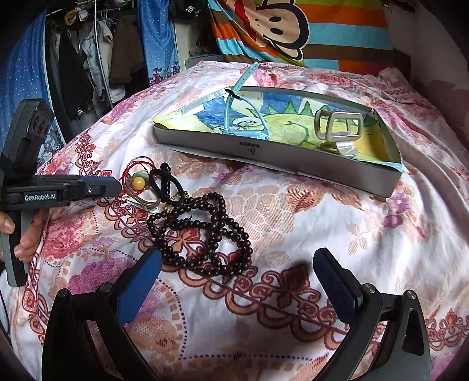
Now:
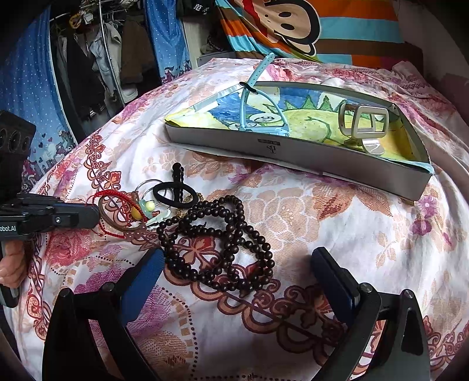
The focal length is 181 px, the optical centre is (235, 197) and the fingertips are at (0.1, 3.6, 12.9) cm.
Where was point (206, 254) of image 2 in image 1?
[192, 243]
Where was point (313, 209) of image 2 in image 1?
[287, 204]
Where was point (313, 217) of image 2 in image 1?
[287, 210]
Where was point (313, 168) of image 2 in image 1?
[289, 169]
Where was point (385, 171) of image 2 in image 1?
[357, 171]
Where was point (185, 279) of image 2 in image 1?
[174, 267]
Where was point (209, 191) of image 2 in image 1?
[194, 189]
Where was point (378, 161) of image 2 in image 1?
[351, 162]
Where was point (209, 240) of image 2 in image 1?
[194, 231]
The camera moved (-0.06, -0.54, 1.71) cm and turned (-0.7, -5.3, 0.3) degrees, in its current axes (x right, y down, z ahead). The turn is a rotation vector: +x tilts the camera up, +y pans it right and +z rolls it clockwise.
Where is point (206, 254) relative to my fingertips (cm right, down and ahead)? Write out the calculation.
Match in image 1: (192, 243)
Lens distortion: small
Without the rotation = (192, 243) rotated by (0.7, 5.3, -0.3) degrees = (210, 240)
Shift in y = 240 - 254 = -14 px
Pixels from centre = 240 - 197 = 43 px
Depth = (focal length · move down - pixels from centre · move ahead) / shift = (181 · (-0.54) - 43 · 1.71) / (-14) = (-97.74 - 73.53) / (-14) = -171.27 / (-14) = 12.2 cm
Right of the camera ≈ -2.1 cm
Down from the camera ≈ 4.0 cm
From the fingertips = (right, down, depth) - fingertips = (-2.1, 4.0, 12.2) - (0.1, 3.6, 12.9) = (-2.2, 0.4, -0.7) cm
Is that point where the fingertips would close? maybe
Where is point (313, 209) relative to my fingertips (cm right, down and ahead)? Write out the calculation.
Match in image 1: (287, 204)
Lens distortion: small
Without the rotation = (287, 204) rotated by (0.7, 5.3, -0.3) degrees = (306, 202)
Shift in x = 306 - 313 = -7 px, too small to triangulate
Depth ≈ 12.7 cm
Right of the camera ≈ 5.8 cm
Down from the camera ≈ 0.8 cm
From the fingertips = (right, down, depth) - fingertips = (5.8, 0.8, 12.7) - (0.1, 3.6, 12.9) = (5.7, -2.8, -0.2) cm
Is that point where the fingertips would close? no
